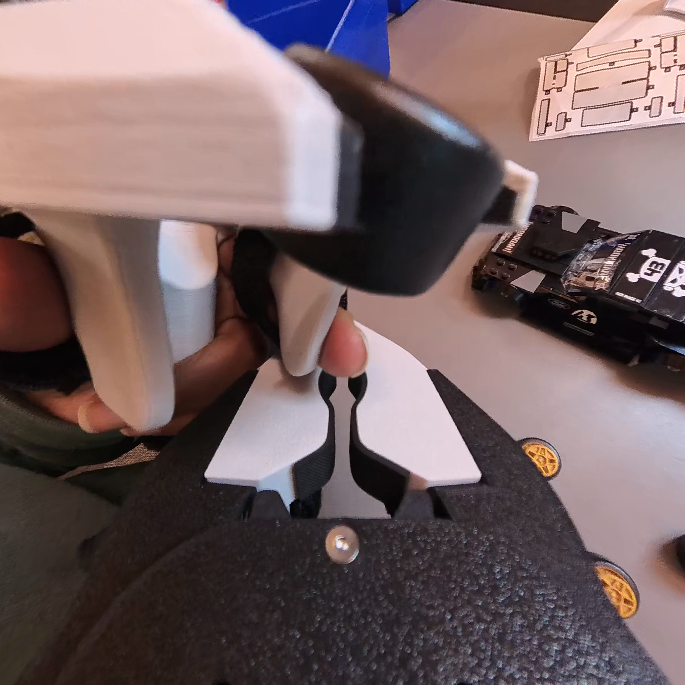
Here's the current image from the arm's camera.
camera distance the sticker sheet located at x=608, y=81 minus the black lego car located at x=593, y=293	7.2 centimeters
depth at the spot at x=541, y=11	31.0 centimeters
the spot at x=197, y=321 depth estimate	9.1 centimeters
